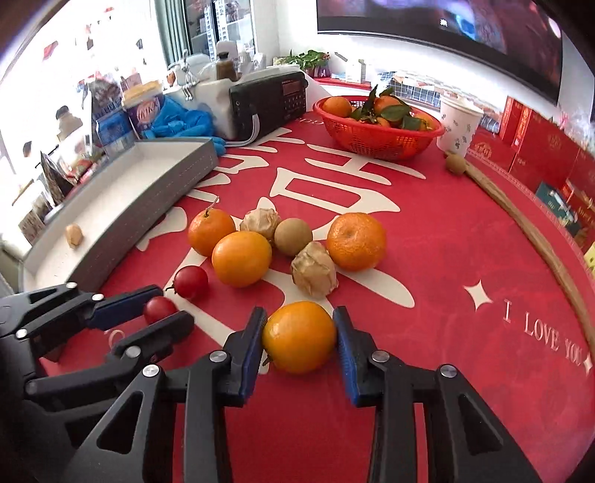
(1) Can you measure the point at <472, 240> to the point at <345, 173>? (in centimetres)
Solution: ~14.2 cm
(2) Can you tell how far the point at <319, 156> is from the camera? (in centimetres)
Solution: ~25.0 cm
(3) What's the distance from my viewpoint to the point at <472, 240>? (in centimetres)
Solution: ~16.0 cm
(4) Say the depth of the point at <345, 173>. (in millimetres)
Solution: ~225 mm
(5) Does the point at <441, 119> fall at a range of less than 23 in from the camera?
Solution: yep
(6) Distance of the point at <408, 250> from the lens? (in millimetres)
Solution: ~157 mm
